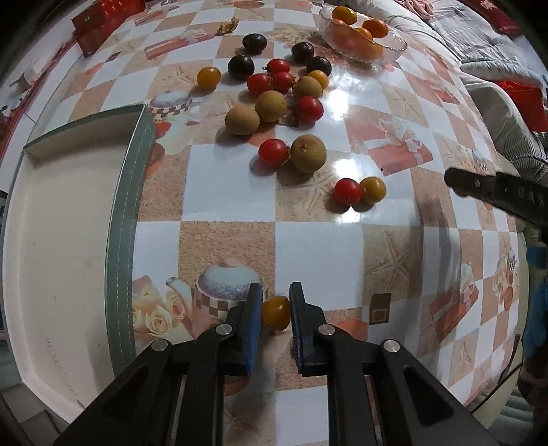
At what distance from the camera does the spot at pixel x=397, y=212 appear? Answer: About 14.0 centimeters
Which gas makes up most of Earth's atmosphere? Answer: Nitrogen makes up most of Earth's atmosphere.
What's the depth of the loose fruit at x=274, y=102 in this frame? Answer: About 12.5 centimeters
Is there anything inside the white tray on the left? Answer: No, the white tray is empty.
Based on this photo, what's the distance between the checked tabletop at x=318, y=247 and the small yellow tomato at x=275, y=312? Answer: About 4.7 centimeters
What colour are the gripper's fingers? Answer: Black.
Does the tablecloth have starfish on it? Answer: Yes, starfish are part of the tablecloth's pattern.
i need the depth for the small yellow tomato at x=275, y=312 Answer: About 10.9 centimeters
